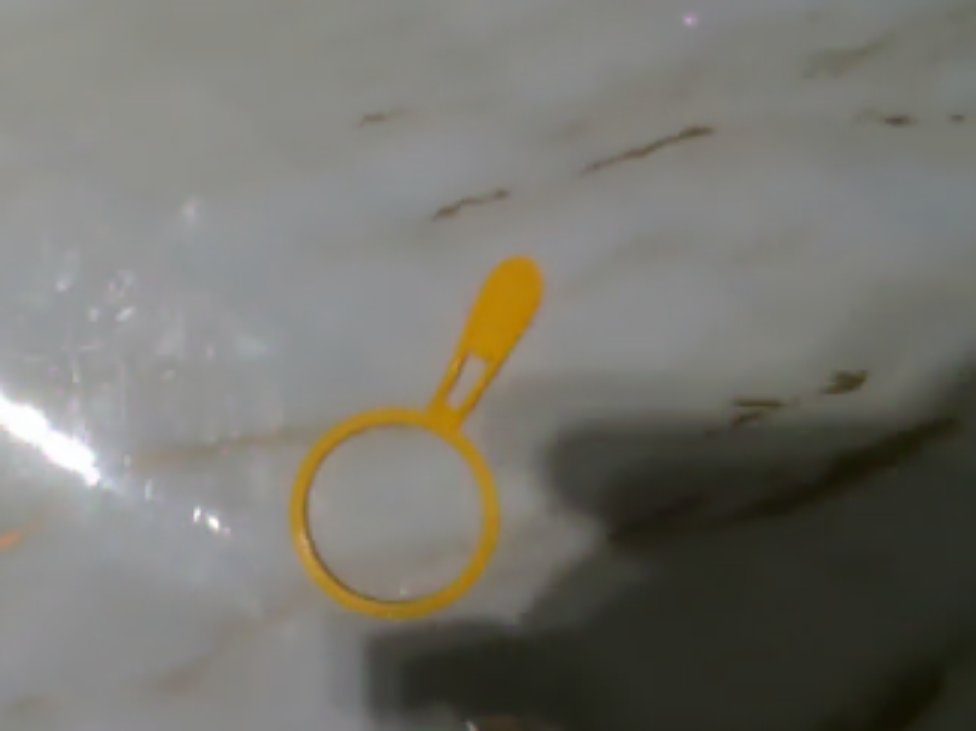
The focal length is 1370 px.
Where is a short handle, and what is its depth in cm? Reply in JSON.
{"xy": [513, 292], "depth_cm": 39.4}
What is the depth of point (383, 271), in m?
0.394
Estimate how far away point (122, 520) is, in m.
0.393
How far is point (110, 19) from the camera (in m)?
0.392
